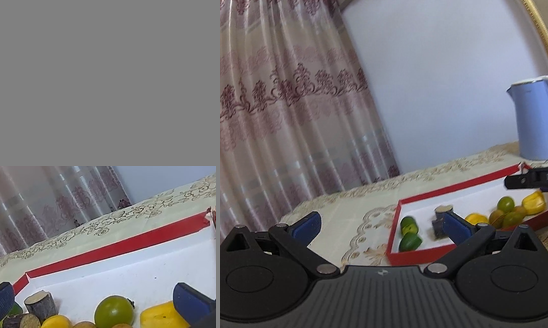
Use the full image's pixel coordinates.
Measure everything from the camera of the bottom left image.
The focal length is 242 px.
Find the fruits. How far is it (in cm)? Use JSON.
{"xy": [114, 313], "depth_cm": 19.2}
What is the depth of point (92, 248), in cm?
45.7
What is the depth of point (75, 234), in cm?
60.0
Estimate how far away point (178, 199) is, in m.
0.465
